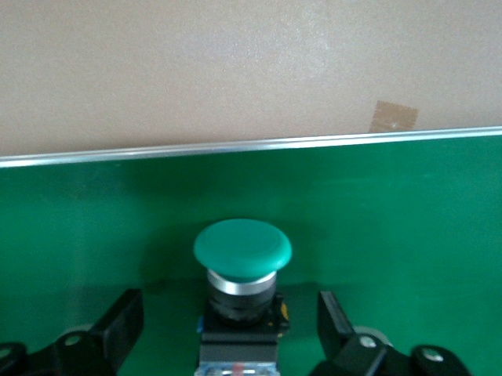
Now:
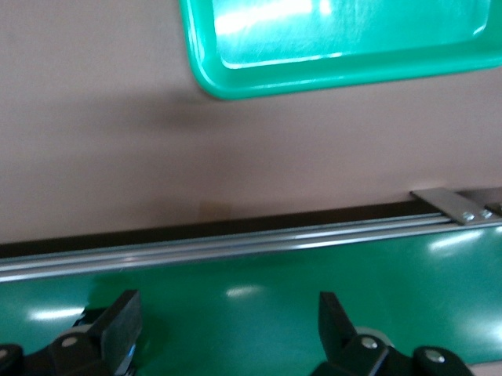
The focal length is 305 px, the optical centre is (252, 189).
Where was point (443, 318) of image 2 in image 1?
out of view
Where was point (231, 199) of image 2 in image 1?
[421, 102]
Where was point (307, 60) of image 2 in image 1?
out of view
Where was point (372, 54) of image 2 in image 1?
out of view
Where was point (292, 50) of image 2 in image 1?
out of view
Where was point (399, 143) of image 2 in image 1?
out of view
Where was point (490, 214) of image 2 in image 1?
out of view
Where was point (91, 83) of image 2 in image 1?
out of view
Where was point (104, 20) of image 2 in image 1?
out of view
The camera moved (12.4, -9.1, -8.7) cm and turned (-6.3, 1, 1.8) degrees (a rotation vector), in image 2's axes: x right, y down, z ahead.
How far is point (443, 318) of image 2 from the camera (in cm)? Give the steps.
In image 1: out of view, so can't triangulate
Estimated depth ≈ 26.1 cm
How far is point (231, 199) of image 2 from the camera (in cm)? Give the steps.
In image 1: (421, 102)
Lens distortion: small
With the camera's turn undone = (421, 102) rotated by (6.3, -1, -1.8) degrees = (417, 60)
Disparity in x = 417 − 231 = 186 px
Pixels from centre = 417 − 252 = 165 px
Depth = (focal length × move right − pixels from centre × move ahead) / disparity = (305 × 12.4 − 165 × (-8.7)) / 186 = (3782 − (-1435.5)) / 186 = 5217.5 / 186 = 28.1 cm
